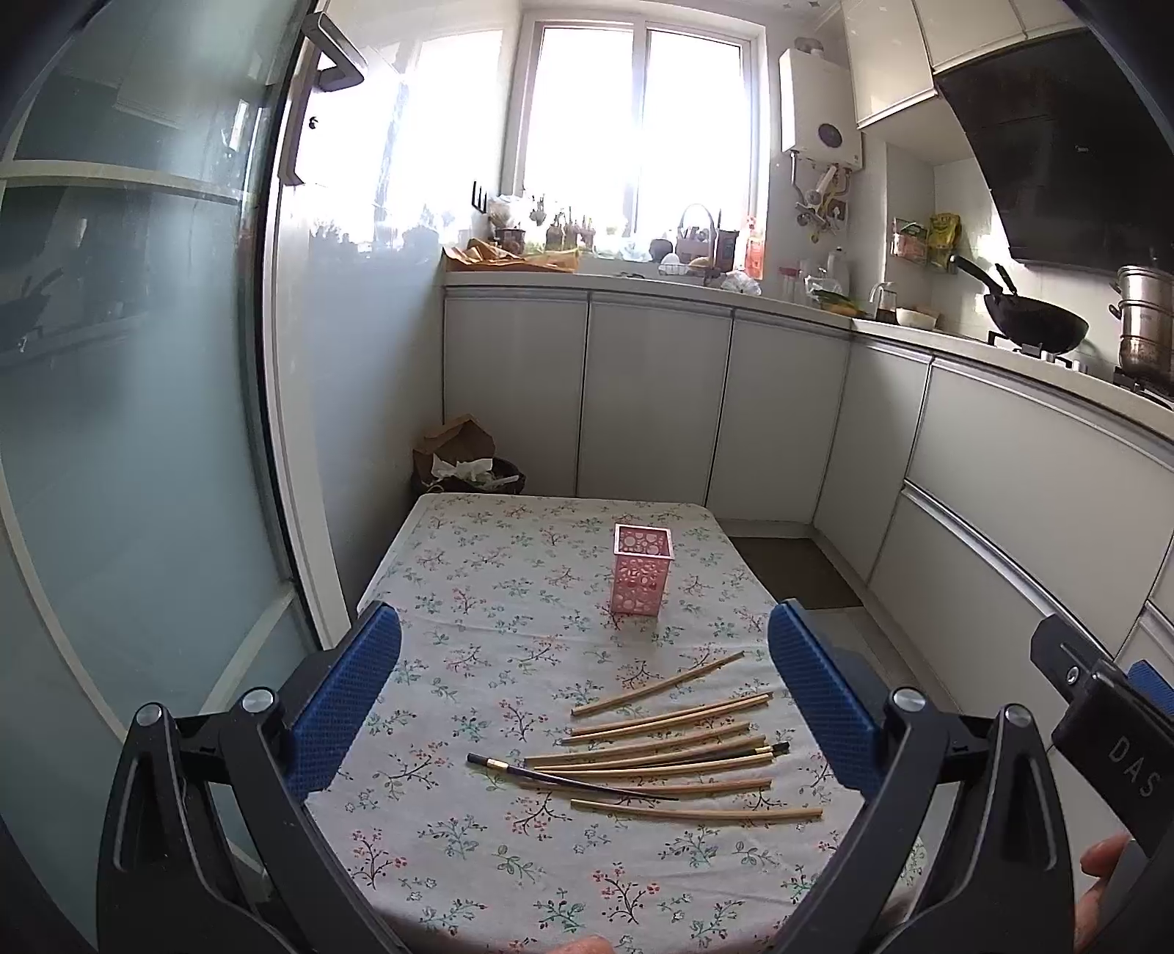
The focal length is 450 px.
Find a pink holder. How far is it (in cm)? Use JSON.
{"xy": [643, 569], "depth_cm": 57.1}
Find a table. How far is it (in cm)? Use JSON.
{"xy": [456, 845], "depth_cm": 27.3}
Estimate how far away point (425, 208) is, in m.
0.877
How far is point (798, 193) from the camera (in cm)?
143.6
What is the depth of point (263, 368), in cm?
29.9
